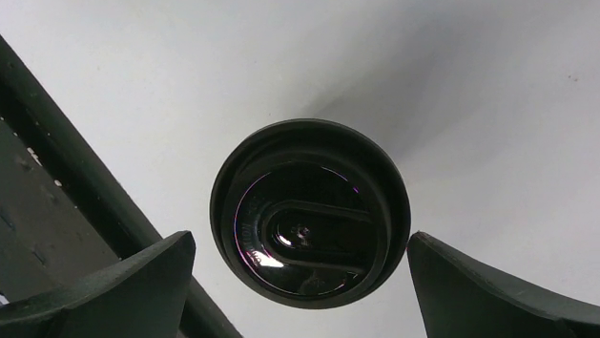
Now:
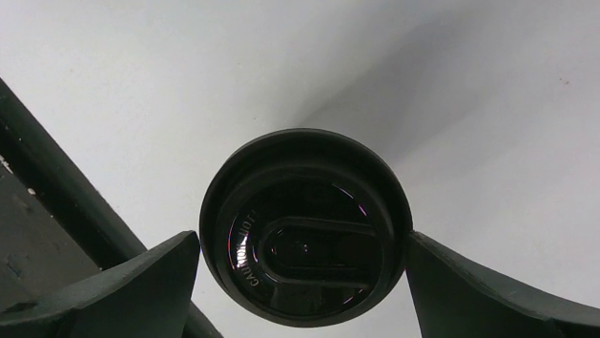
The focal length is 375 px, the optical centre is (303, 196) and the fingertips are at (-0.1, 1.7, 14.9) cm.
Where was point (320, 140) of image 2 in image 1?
[326, 130]
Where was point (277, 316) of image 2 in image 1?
[278, 295]
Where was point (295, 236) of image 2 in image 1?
[297, 219]
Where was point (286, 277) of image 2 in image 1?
[288, 258]
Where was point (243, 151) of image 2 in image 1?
[255, 136]
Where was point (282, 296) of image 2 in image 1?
[283, 276]
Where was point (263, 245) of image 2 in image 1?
[267, 226]
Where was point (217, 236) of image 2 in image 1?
[224, 217]
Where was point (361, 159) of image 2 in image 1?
[362, 150]
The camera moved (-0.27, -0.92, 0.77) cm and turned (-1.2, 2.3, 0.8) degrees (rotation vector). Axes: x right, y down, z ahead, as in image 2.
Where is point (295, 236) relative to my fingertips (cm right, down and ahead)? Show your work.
Same point in image 1: (297, 219)
Lens distortion: small
Corrected for the turn = (297, 219) rotated by (1.2, -2.3, -0.8) degrees = (282, 211)
Disparity in y = 211 - 236 = -25 px
Pixels from centre = 211 - 196 = 15 px
Depth = (focal length × move down - pixels from centre × move ahead) / disparity = (375 × (-0.92) - 15 × 0.77) / (-25) = (-345 - 11.55) / (-25) = -356.55 / (-25) = 14.3 cm
Right of the camera = (x - centre x) × depth / focal length = (295 - 303) × 14.3 / 375 = -0.3 cm
Down from the camera = (y - centre y) × depth / focal length = (236 - 196) × 14.3 / 375 = 1.5 cm
Offset = (right, down, depth) - fingertips = (-0.3, 1.5, 14.3) - (-0.1, 1.7, 14.9) = (-0.2, -0.2, -0.6) cm
If I closed now, would that point be between the fingertips? yes
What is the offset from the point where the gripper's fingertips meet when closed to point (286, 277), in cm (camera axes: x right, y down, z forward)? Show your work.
Same point in image 1: (288, 258)
Lens distortion: small
Corrected for the turn = (288, 258) rotated by (1.2, -2.3, -0.8) degrees = (274, 250)
Disparity in y = 250 - 277 = -27 px
Pixels from centre = 250 - 196 = 54 px
Depth = (focal length × move down - pixels from centre × move ahead) / disparity = (375 × (-0.92) - 54 × 0.77) / (-27) = (-345 - 41.58) / (-27) = -386.58 / (-27) = 14.3 cm
Right of the camera = (x - centre x) × depth / focal length = (286 - 303) × 14.3 / 375 = -0.6 cm
Down from the camera = (y - centre y) × depth / focal length = (277 - 196) × 14.3 / 375 = 3.1 cm
Offset = (right, down, depth) - fingertips = (-0.6, 3.1, 14.3) - (-0.1, 1.7, 14.9) = (-0.5, 1.4, -0.6) cm
If I closed now, would that point be between the fingertips? yes
